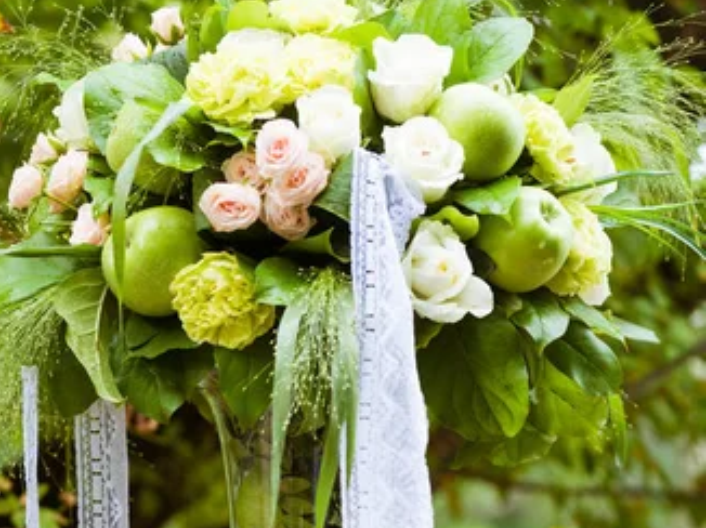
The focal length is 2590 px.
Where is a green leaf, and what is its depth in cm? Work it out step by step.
Position in the image: (89, 327)
Endpoints: (76, 273), (107, 399)
Size in pixels = sqrt((107 - 76)^2 + (399 - 273)^2) = 130 px
True size: about 8.8 cm
Distance from the camera = focal length * true size / size in pixels = 2590 * 8.8 / 130 = 175.3 cm
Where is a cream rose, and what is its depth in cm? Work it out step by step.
Position in the image: (445, 275)
Endpoints: (419, 228), (464, 317)
Size in pixels = sqrt((464 - 419)^2 + (317 - 228)^2) = 100 px
True size: about 6.6 cm
Distance from the camera = focal length * true size / size in pixels = 2590 * 6.6 / 100 = 170.9 cm
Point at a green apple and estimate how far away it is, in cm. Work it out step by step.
Position in the image: (152, 258)
Endpoints: (128, 306), (178, 208)
Size in pixels = sqrt((178 - 128)^2 + (306 - 208)^2) = 110 px
True size: about 7.3 cm
Distance from the camera = focal length * true size / size in pixels = 2590 * 7.3 / 110 = 171.9 cm
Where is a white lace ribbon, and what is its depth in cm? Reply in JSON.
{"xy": [390, 466], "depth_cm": 167.7}
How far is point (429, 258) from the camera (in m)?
1.71
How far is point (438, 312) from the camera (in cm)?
171.8
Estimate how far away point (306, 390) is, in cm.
169.0
